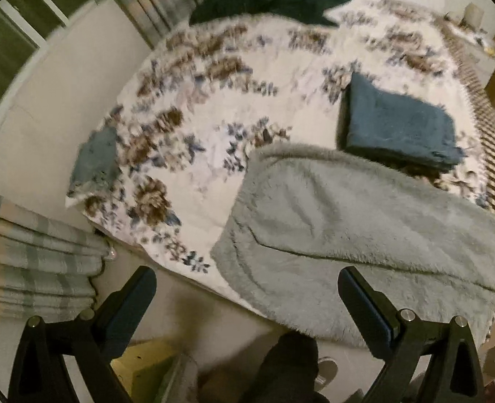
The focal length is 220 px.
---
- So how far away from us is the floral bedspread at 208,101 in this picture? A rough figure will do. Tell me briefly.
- 599 mm or so.
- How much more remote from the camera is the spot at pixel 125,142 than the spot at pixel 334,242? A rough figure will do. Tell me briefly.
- Depth difference is 304 mm.
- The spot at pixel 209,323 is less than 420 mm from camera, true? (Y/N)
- N
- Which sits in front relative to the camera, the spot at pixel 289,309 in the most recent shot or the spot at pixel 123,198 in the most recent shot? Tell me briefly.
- The spot at pixel 289,309 in the most recent shot is nearer the lens.
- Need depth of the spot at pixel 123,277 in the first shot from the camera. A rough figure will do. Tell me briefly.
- 1094 mm, roughly.
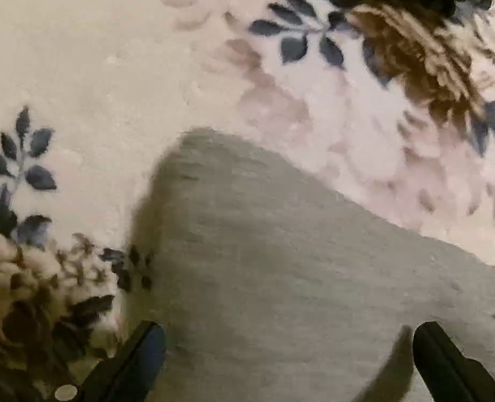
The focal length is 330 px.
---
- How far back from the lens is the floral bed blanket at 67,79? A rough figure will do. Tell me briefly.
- Roughly 150 mm from the viewpoint.
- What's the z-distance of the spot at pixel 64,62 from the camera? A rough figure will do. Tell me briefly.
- Roughly 150 mm.
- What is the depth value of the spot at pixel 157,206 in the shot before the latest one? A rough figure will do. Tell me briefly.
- About 525 mm.
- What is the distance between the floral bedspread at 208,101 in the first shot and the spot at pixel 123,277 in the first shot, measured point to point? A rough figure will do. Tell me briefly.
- About 1064 mm, straight-line.
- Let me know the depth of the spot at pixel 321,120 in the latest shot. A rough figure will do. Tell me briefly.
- It's 182 mm away.
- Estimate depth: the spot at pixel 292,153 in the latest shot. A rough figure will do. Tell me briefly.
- The depth is 176 mm.
